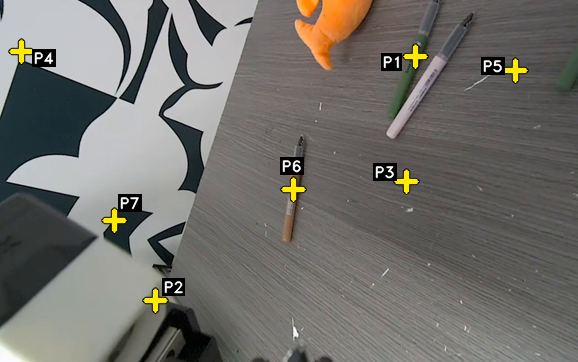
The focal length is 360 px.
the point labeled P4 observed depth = 51.4 cm
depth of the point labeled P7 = 64.7 cm
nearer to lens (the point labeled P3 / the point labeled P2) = the point labeled P2
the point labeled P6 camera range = 44.1 cm
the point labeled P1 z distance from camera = 34.9 cm
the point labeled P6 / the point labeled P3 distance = 14.7 cm
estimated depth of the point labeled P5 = 28.4 cm
